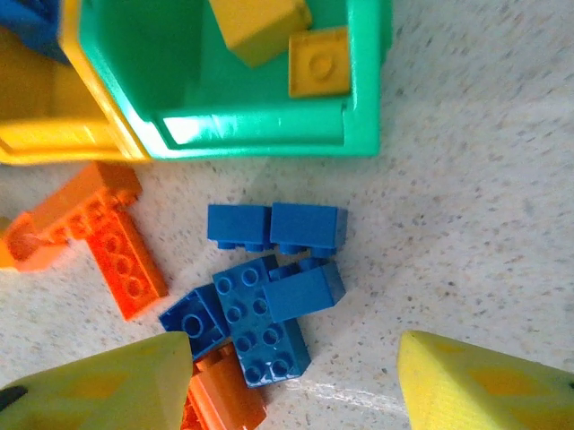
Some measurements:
In a straight line, how far is the green open-top plastic bin @ (x=363, y=98) from the fingertips?
9.6 centimetres
